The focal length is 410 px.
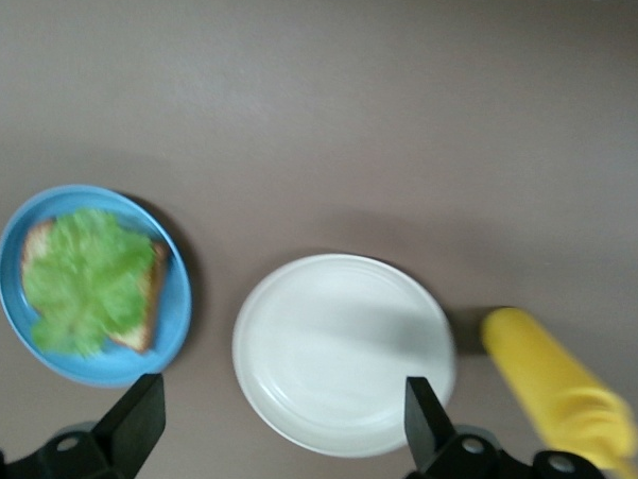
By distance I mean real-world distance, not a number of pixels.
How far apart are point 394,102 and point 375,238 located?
0.119 m

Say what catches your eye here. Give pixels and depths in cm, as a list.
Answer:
- lettuce (85, 277): 37.4 cm
- beige plate (340, 352): 39.4 cm

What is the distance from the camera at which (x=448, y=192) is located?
1.176 ft

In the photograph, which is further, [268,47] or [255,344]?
[255,344]

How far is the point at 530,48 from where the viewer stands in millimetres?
329

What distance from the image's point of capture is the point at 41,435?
462 millimetres

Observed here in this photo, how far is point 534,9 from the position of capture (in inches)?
12.73

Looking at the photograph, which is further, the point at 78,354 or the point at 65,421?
the point at 65,421

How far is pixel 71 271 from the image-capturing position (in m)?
0.377

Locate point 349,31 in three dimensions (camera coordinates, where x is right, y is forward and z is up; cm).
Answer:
(2.6, 34.3, 17.5)

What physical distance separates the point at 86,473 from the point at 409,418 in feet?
0.318

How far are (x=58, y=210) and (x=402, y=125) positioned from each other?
0.331 metres

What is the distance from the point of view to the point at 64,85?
1.248ft

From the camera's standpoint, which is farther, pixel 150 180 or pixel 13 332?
pixel 13 332

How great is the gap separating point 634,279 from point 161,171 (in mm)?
434

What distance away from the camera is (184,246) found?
1.304ft

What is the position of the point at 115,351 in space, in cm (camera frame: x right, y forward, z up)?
(-20.7, 41.4, -11.3)

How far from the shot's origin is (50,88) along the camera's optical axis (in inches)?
15.05
